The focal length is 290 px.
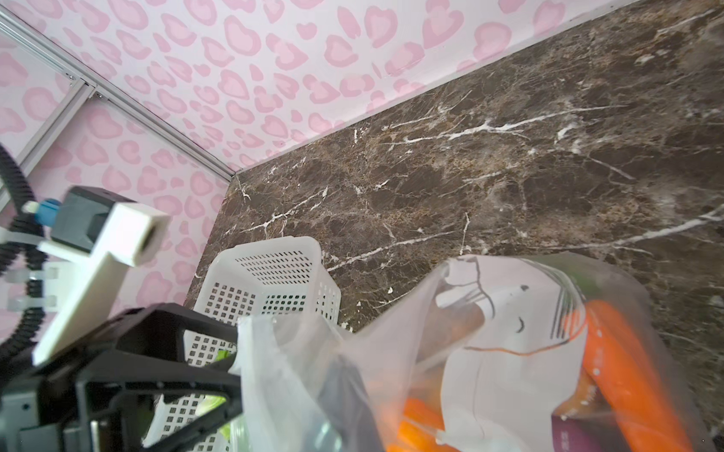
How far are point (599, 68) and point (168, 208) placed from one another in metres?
0.93

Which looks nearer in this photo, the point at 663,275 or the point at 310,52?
the point at 663,275

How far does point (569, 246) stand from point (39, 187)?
0.94m

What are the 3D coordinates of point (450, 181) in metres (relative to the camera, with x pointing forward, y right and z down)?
(0.424, 0.124, -0.061)

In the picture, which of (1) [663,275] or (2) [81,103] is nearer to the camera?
(1) [663,275]

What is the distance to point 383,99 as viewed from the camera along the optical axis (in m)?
0.59

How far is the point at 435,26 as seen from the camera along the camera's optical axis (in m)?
0.47

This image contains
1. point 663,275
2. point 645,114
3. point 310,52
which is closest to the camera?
point 663,275

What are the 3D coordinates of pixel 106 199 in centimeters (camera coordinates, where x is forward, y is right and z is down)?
(14.4, -13.8, -1.3)

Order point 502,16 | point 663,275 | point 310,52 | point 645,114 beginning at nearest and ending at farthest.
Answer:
point 663,275
point 645,114
point 502,16
point 310,52

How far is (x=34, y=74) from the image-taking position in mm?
559

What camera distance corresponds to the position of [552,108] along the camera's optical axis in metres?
0.39

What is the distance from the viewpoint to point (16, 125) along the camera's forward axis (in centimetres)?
53.3

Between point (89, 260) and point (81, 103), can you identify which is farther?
point (81, 103)

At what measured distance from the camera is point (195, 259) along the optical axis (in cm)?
80.8

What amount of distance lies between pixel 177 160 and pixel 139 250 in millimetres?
792

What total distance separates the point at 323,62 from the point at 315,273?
16.17 inches

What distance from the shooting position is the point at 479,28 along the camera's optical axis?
1.540 feet

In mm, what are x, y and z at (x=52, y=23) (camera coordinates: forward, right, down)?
(536, -647, -397)

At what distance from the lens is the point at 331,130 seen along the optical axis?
0.66 m

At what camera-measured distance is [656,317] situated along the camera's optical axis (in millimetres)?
260

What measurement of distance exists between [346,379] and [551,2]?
563 mm

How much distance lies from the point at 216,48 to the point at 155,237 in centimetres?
55.1
